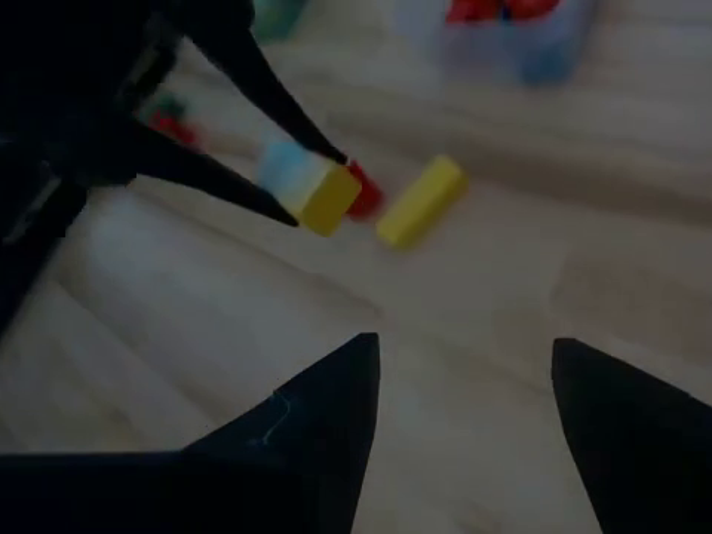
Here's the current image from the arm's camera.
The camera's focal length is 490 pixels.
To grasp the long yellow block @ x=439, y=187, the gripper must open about 0.030 meters.
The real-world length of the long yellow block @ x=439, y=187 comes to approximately 0.074 meters.
